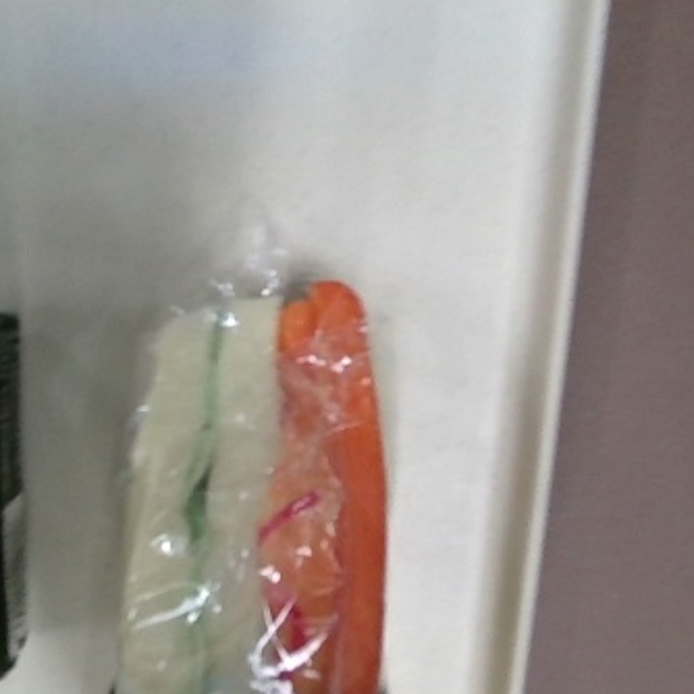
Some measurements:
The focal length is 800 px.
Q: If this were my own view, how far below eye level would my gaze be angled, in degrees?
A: 78
